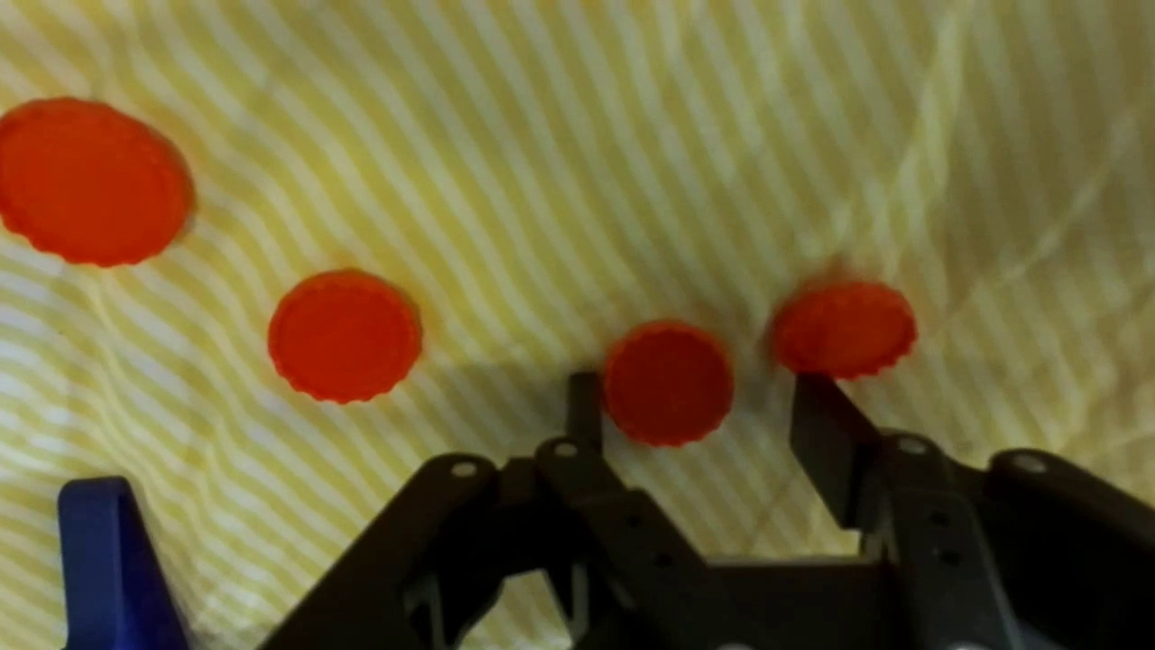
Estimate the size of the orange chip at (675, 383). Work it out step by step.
Real size ≈ 3.2 cm
Edge pixels: (602, 383), (734, 383)
Size in pixels = 734 - 602 = 132 px
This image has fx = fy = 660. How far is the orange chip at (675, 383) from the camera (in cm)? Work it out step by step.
Distance from the camera = focal length × real size / size in pixels = 660 × 3.2 / 132 = 16.0 cm
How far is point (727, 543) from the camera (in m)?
0.186
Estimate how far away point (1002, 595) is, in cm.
8.1
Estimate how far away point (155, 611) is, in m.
0.181
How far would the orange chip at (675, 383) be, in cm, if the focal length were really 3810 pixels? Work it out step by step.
Distance from the camera = focal length × real size / size in pixels = 3810 × 3.2 / 132 = 92.4 cm
